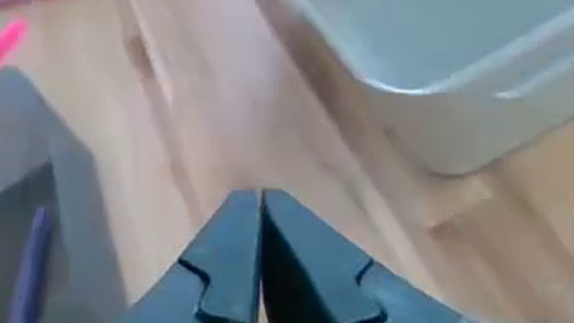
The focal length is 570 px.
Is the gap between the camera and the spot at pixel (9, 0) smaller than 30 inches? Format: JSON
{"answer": true}

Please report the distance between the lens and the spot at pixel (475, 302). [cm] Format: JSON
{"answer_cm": 25.4}

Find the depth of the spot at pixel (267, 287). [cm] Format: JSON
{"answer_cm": 9.3}

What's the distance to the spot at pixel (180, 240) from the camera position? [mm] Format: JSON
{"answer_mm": 320}

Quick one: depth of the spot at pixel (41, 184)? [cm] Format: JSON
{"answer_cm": 37.8}

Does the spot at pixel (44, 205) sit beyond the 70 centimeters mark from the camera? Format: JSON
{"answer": false}

